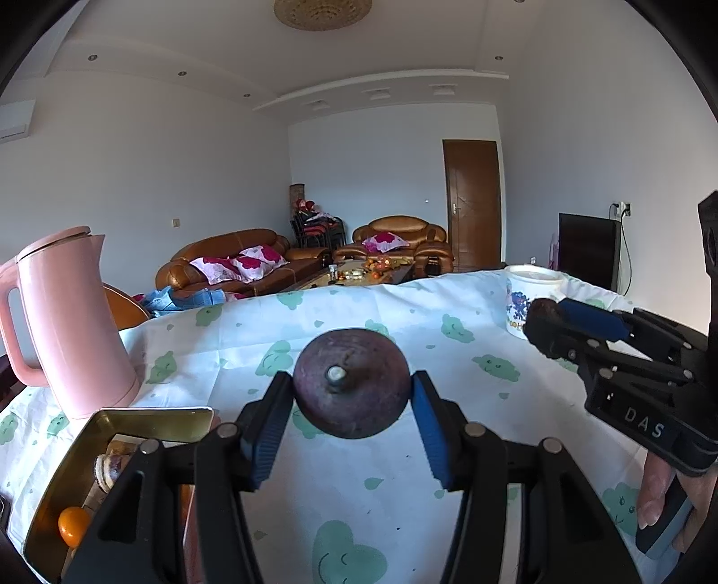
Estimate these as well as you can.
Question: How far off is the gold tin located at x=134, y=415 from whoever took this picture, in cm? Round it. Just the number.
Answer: 18

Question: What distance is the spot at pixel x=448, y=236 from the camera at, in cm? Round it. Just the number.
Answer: 402

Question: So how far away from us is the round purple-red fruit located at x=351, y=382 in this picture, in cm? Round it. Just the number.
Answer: 10

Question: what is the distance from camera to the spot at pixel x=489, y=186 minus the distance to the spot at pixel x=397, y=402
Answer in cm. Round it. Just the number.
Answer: 348

